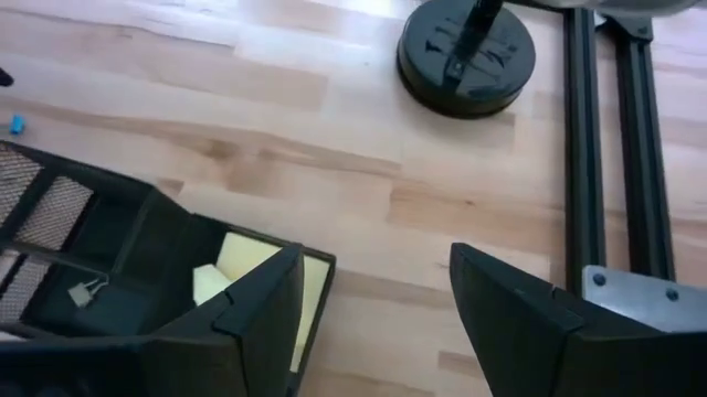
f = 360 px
Distance from the claw tips to the small clip at <82, 292> is estimated at 26.7cm.
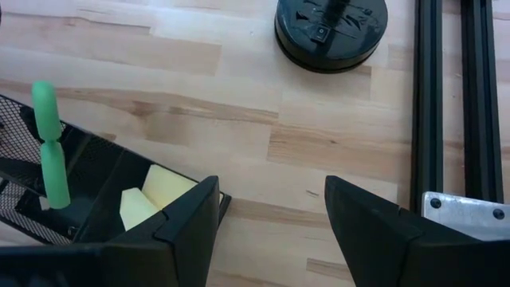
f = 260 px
Distance from the claw tips to the organizer at <48, 215> is estimated at 28.2cm.
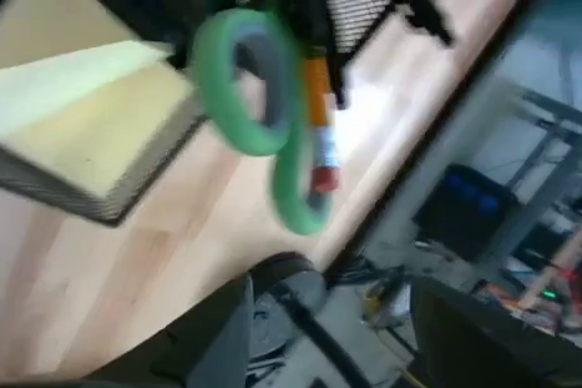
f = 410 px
Distance from the claw tips to the orange pencil at <318, 106> is estimated at 5.9cm.
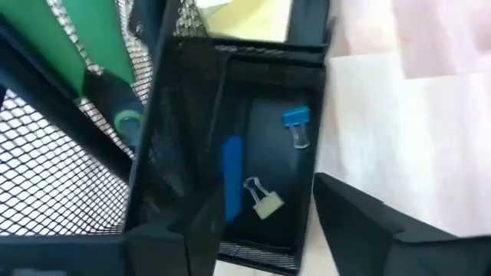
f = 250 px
Distance from the claw tips to the pale clip at <261, 201> is estimated at 4.4cm.
